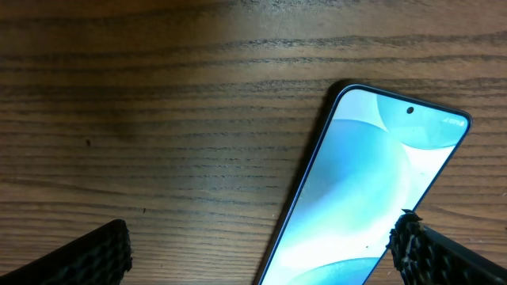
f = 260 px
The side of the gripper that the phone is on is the right.
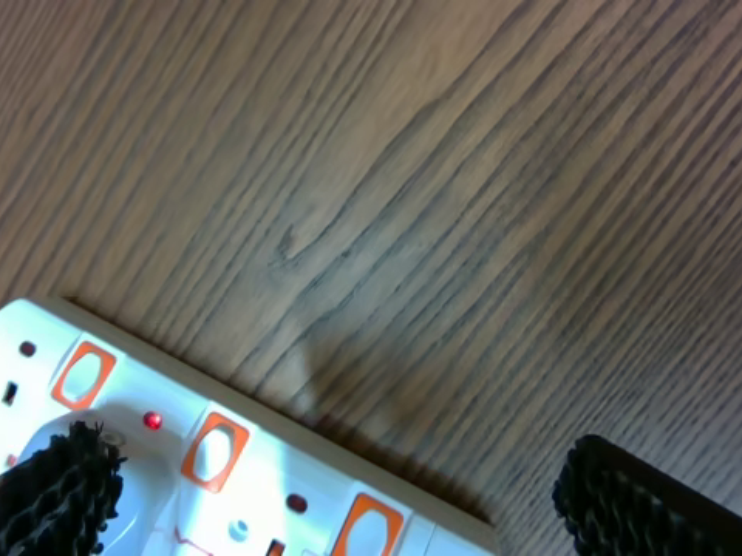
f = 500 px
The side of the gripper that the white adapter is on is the left.
